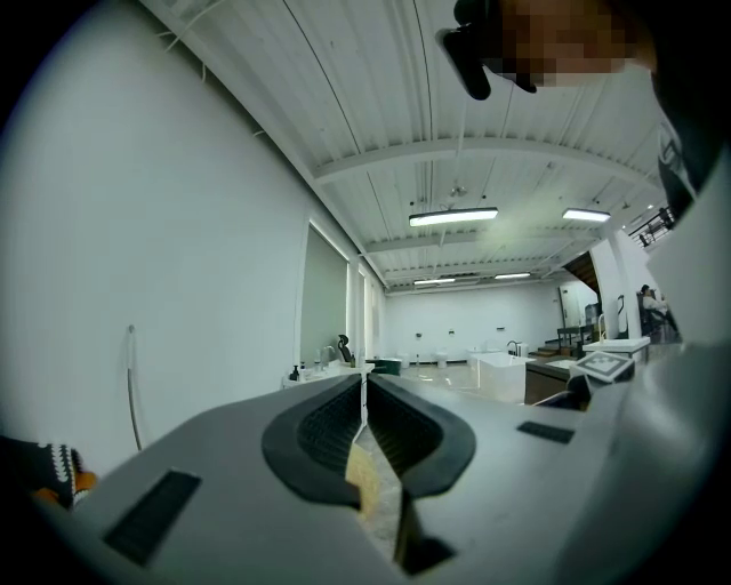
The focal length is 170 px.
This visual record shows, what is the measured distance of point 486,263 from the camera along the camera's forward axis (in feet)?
13.745

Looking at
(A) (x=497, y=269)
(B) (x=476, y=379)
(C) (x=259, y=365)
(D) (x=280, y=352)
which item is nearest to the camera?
(C) (x=259, y=365)

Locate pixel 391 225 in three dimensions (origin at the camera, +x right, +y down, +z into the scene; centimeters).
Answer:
(44.5, -111.4, 277.6)

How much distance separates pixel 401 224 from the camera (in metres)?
2.744

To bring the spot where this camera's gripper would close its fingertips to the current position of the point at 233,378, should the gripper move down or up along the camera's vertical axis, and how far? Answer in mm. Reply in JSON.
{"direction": "down", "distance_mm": 461}

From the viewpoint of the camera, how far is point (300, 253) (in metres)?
1.628

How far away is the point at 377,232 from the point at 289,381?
2644 millimetres

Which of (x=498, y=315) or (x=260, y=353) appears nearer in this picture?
(x=260, y=353)

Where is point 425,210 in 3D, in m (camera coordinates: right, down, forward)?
(0.914, -1.220, 2.377)

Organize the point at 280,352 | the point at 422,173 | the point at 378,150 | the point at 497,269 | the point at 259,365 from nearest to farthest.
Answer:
the point at 259,365 < the point at 280,352 < the point at 378,150 < the point at 422,173 < the point at 497,269

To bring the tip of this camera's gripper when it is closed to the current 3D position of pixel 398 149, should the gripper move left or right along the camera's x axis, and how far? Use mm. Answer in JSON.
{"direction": "right", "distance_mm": 312}

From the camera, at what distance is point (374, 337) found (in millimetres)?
4296

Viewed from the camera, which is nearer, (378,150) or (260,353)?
(260,353)

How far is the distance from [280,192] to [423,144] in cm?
141.9

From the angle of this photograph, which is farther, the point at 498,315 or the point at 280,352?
the point at 498,315

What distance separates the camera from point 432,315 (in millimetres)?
4860

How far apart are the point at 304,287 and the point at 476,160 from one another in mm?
2444

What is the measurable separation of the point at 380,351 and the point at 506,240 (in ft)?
13.517

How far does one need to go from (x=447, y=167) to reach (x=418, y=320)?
160.60 inches

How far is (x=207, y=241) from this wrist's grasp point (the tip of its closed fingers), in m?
1.136

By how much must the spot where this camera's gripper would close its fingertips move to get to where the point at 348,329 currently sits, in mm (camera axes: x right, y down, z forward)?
(-293, 632, 2925)

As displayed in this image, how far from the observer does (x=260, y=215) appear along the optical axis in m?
1.143

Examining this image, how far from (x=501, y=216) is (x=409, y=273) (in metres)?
2.640

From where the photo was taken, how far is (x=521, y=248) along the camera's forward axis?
3322mm

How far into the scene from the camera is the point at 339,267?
2.959 m

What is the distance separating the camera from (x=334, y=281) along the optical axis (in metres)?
2.677

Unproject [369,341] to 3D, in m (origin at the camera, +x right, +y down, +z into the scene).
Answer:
(0.112, 1.190, 4.031)
